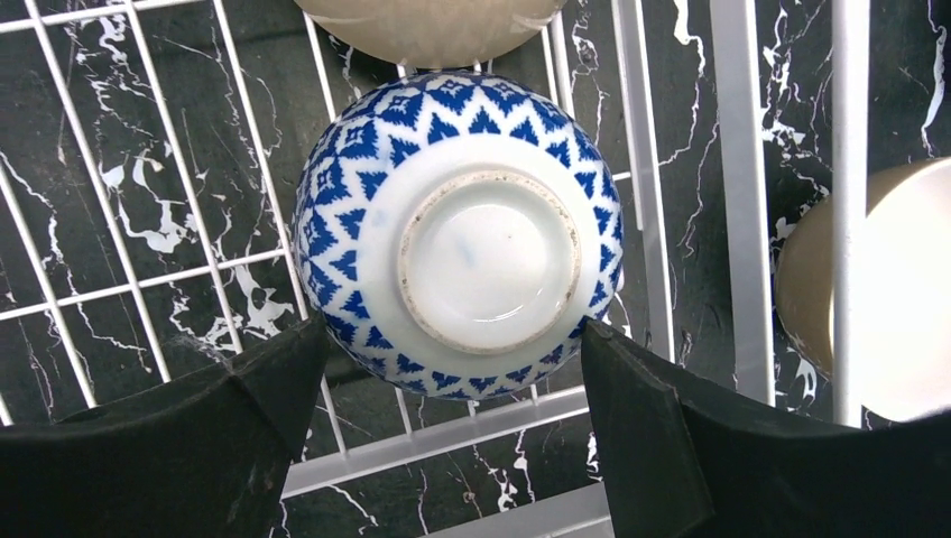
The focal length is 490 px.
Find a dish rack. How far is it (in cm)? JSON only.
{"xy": [569, 515], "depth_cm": 14.0}
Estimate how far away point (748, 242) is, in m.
0.132
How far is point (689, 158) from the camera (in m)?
0.235
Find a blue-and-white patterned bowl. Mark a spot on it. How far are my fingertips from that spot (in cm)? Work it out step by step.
Where the fingertips would meet: at (450, 331), depth ≈ 14.9 cm
Blue-and-white patterned bowl: at (456, 230), depth ≈ 11.8 cm
Ahead = object depth - fingertip depth = 11.8 - 14.9 = -3.1 cm
Right of the fingertips ≈ 0.3 cm
Down from the fingertips ≈ -2.8 cm
Distance = √(ahead² + right² + down²) = √((-3.1)² + 0.3² + (-2.8)²) = 4.2 cm
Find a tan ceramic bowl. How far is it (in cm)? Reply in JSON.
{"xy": [431, 34], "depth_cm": 14.1}
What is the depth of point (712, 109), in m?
0.232
